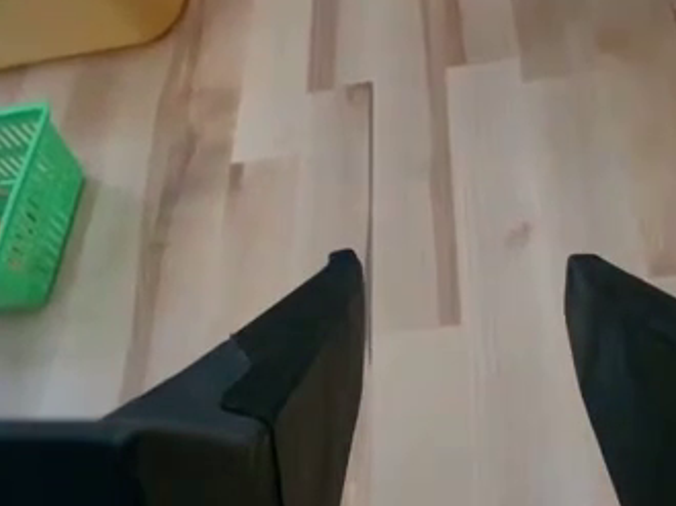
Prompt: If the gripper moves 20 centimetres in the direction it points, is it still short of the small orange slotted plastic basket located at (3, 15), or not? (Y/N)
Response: Y

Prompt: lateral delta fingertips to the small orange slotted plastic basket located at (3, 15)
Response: It comes to 27.3 centimetres to the left.

